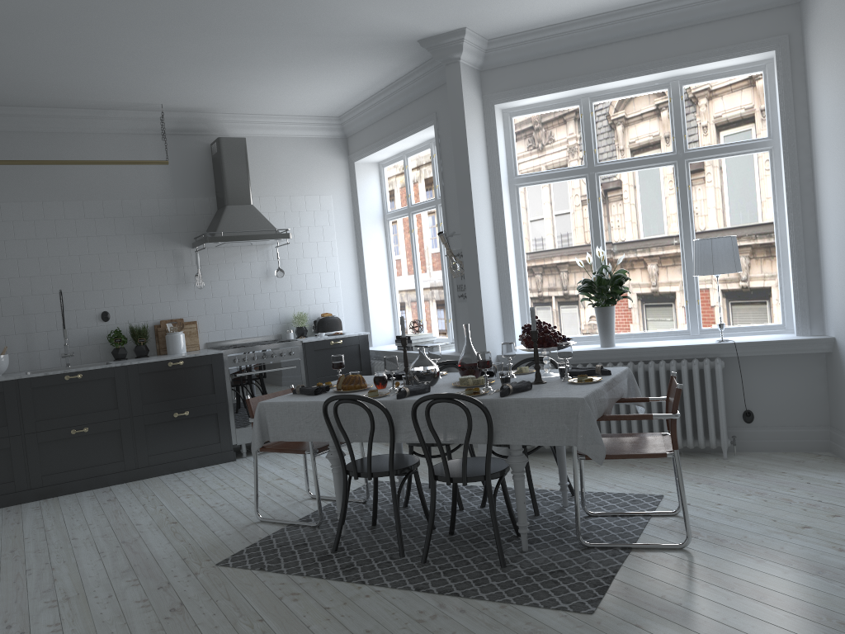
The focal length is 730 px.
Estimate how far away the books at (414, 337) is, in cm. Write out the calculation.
Opposite edges: (397, 338), (433, 335)
Actual size ~ 36.2 cm
Size in pixels = sqrt((433 - 397)**2 + (338 - 335)**2) = 36 px
Distance = focal length * actual size / size in pixels = 730 * 36.2 / 36 = 734.1 cm
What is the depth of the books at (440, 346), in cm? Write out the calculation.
Opposite edges: (412, 345), (455, 347)
Actual size ~ 40.8 cm
Size in pixels = sqrt((455 - 412)**2 + (347 - 345)**2) = 43 px
Distance = focal length * actual size / size in pixels = 730 * 40.8 / 43 = 692.7 cm
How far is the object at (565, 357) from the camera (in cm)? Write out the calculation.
Opposite edges: (565, 340), (565, 381)
Actual size ~ 22.6 cm
Size in pixels = 381 - 340 = 41 px
Distance = focal length * actual size / size in pixels = 730 * 22.6 / 41 = 402.4 cm
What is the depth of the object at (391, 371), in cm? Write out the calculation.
Opposite edges: (390, 355), (393, 390)
Actual size ~ 20.6 cm
Size in pixels = sqrt((393 - 390)**2 + (390 - 355)**2) = 35 px
Distance = focal length * actual size / size in pixels = 730 * 20.6 / 35 = 429.7 cm
